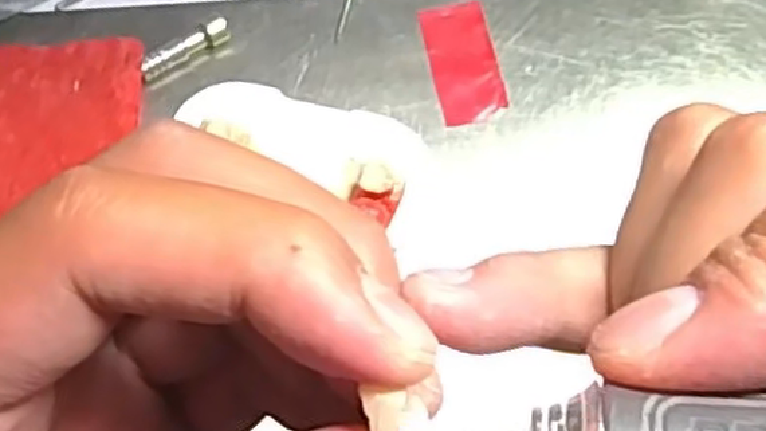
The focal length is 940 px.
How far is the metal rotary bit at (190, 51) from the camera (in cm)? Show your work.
Opposite edges: (141, 75), (229, 27)
Actual span ≈ 3.4 cm
Apparent span = √((229 − 141)² + (75 − 27)²) = 100 px
Distance from the camera = focal length × actual span ÷ apparent span = 940 × 3.4 ÷ 100 = 32.0 cm
